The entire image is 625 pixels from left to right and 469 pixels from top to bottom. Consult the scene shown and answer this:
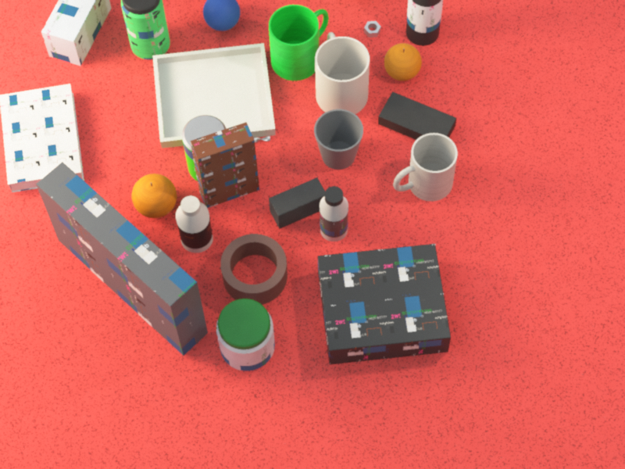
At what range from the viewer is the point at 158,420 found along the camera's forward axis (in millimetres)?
2116

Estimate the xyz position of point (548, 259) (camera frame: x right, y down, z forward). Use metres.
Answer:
(0.386, 0.042, 2.233)

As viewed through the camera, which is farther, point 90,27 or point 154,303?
point 90,27

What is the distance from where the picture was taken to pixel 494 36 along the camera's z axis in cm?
243.7

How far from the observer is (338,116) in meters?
2.286

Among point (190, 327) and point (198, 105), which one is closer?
point (190, 327)

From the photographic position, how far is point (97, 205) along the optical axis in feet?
6.794

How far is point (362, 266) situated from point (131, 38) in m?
0.597

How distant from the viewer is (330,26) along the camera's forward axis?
245.1cm

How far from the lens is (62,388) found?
7.033ft

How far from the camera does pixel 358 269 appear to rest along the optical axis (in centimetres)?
216.3

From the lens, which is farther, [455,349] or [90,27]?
[90,27]

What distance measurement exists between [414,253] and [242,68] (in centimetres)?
49.3

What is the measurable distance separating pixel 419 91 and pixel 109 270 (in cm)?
64.5

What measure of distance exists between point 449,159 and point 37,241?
27.56 inches

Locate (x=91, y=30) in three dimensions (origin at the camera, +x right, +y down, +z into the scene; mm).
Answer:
(-392, -362, 2419)

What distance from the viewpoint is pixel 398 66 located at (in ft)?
7.706
